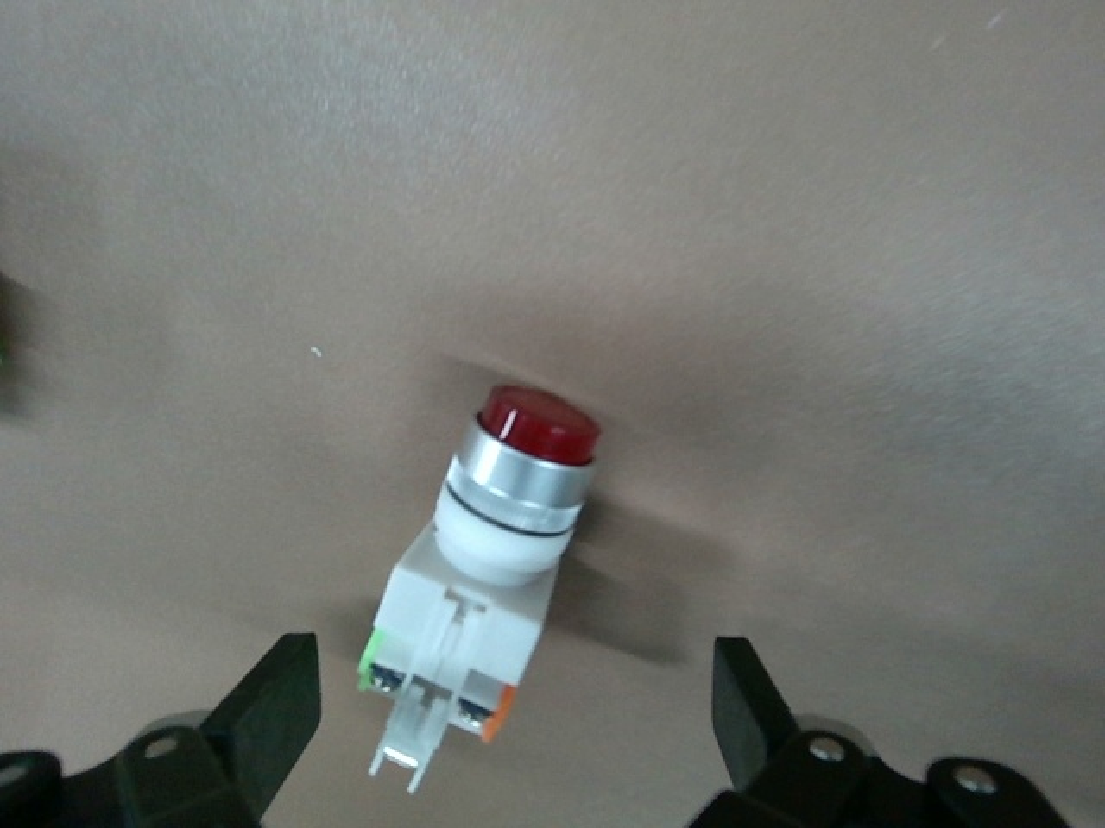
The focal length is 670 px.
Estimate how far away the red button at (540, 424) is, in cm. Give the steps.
Physical size ~ 2.3 cm
Opposite edges: (488, 398), (593, 451)
Apparent size = sqrt((593 - 488)**2 + (451 - 398)**2) = 118 px
Depth = focal length * physical size / apparent size = 670 * 2.3 / 118 = 13.1 cm
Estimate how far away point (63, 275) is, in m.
0.153
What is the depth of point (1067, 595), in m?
0.151
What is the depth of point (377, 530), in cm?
16.3
